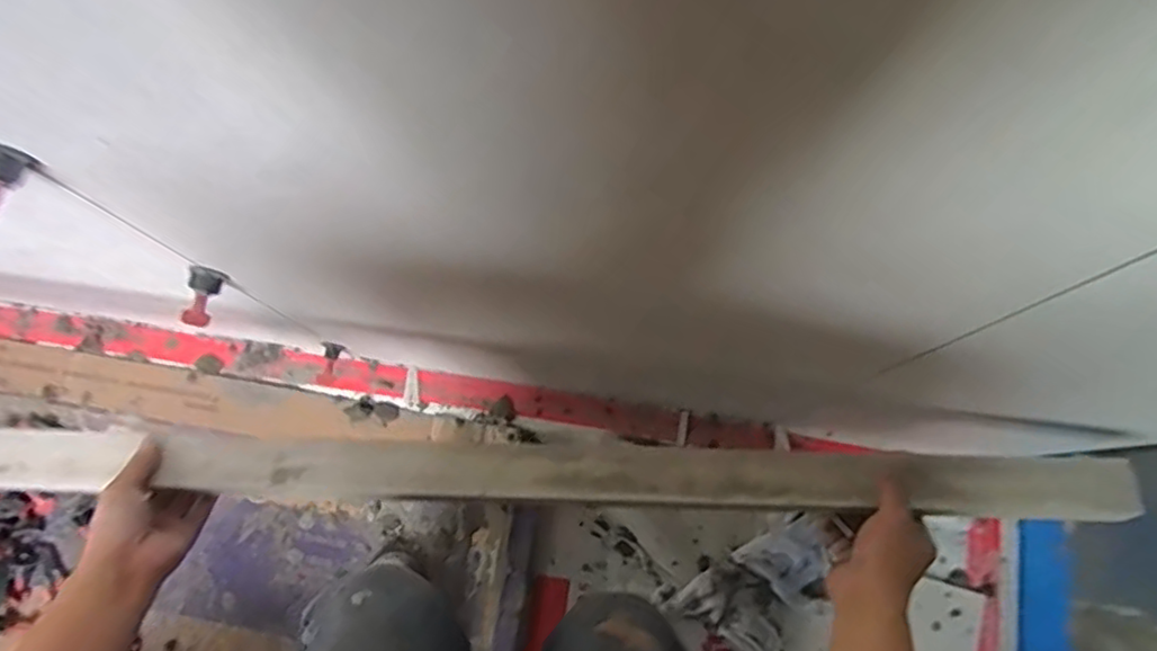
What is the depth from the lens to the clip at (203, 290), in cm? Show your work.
Edge pixels: (211, 267), (200, 327)
Actual size across the line of sight ≈ 5.5 cm
Apparent size = √((211 − 200)² + (327 − 267)²) = 61 px
Focal length ≈ 700 px
Depth = focal length × actual size ÷ apparent size = 700 × 5.5 ÷ 61 = 63.1 cm
